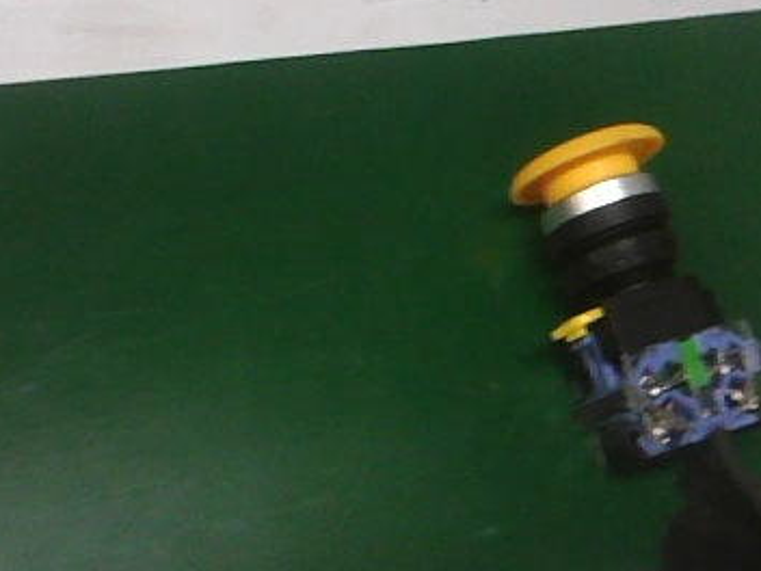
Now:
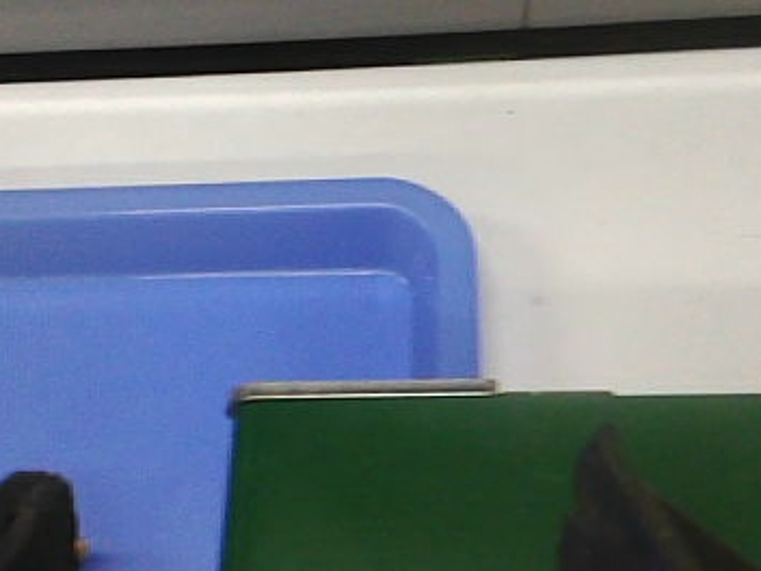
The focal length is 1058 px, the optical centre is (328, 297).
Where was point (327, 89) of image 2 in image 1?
out of view
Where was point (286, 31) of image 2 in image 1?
out of view
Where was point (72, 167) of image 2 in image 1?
out of view
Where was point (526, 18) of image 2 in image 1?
out of view
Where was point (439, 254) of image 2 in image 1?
out of view
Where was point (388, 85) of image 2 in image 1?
out of view
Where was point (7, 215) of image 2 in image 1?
out of view
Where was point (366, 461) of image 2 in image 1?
out of view
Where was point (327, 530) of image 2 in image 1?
out of view
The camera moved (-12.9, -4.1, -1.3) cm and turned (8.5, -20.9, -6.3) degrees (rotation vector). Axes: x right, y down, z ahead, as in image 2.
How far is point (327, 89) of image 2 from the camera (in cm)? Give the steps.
In image 1: out of view, so can't triangulate
Depth by eye ~ 44.9 cm
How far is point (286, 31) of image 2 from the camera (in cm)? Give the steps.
In image 1: out of view, so can't triangulate
Depth by eye ~ 44.7 cm
